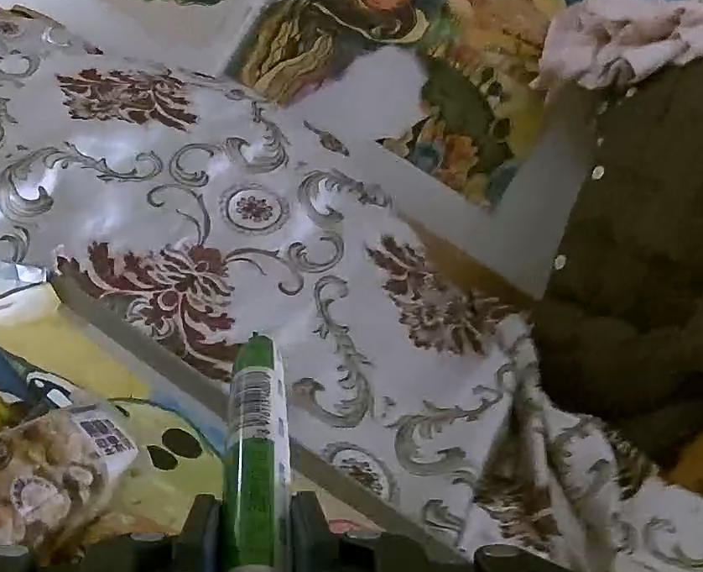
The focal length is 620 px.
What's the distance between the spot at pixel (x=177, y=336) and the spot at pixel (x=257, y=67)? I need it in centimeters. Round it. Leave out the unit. 73
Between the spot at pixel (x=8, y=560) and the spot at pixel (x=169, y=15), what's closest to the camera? spot at pixel (x=8, y=560)
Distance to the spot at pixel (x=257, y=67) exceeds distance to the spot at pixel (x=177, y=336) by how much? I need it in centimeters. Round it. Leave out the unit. 59
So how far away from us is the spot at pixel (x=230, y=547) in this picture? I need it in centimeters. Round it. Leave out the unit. 12
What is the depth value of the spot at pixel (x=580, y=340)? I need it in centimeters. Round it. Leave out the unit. 75
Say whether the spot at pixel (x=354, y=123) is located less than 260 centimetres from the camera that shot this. yes
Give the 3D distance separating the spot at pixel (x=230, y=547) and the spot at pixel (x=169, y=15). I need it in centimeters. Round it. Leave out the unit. 111
